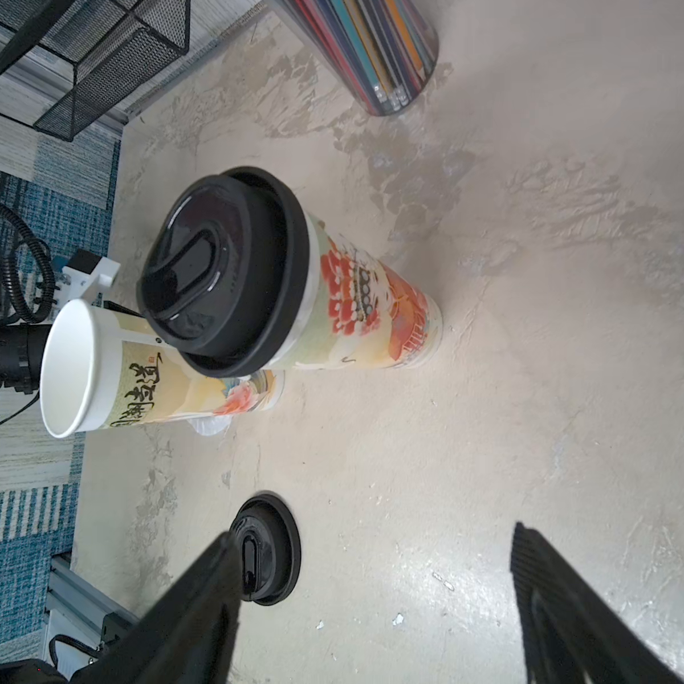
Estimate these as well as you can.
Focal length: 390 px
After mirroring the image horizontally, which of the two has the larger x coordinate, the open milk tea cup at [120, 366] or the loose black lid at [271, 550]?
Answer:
The open milk tea cup.
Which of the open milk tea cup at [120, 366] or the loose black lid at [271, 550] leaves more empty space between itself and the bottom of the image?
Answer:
The open milk tea cup.
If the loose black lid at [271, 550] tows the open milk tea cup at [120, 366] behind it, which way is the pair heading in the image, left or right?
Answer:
Right.
